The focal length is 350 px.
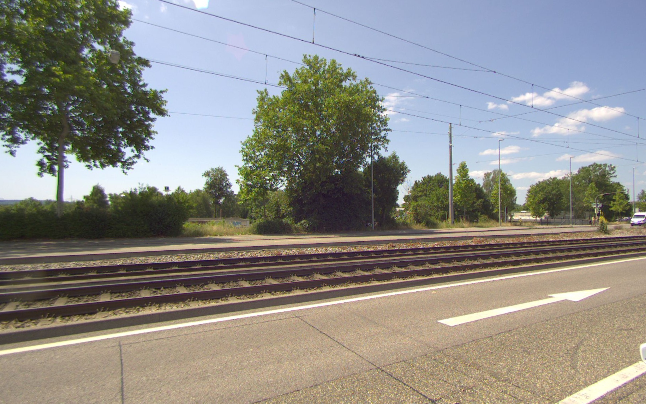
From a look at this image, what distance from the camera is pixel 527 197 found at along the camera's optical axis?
199 ft

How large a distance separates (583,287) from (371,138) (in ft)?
83.7

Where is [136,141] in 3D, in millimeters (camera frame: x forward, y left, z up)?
(22448, 12088, 3775)

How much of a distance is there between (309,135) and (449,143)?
22109 millimetres

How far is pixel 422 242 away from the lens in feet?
55.7

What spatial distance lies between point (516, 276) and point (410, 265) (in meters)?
3.16

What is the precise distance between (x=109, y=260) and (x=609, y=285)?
41.3 ft

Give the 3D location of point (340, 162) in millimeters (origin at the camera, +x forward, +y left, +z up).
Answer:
(28941, -1449, 3142)

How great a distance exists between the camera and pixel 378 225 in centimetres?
3467

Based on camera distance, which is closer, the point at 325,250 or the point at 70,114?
the point at 325,250

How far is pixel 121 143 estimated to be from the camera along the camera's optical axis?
2288cm

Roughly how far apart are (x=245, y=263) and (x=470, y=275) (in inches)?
230

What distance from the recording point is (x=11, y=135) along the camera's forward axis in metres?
21.1

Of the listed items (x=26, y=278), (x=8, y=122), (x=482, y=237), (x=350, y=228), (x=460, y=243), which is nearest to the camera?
(x=26, y=278)

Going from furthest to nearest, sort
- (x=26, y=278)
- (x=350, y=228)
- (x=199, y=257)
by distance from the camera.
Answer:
(x=350, y=228) → (x=199, y=257) → (x=26, y=278)

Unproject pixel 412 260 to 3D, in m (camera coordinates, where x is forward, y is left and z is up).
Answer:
(10.93, -2.81, -1.78)

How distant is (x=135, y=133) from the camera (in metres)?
22.7

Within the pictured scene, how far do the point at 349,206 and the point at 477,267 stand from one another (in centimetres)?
2242

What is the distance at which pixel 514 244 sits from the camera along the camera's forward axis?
54.2 feet

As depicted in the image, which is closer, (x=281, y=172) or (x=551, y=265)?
(x=551, y=265)

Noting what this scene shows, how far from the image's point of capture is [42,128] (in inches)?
849

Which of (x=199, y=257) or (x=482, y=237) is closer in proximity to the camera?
(x=199, y=257)

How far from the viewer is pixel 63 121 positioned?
21174 millimetres
